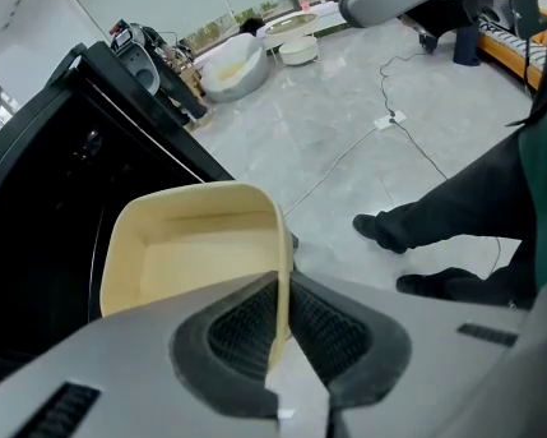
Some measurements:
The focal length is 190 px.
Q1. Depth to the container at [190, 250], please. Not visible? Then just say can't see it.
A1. 0.16 m.

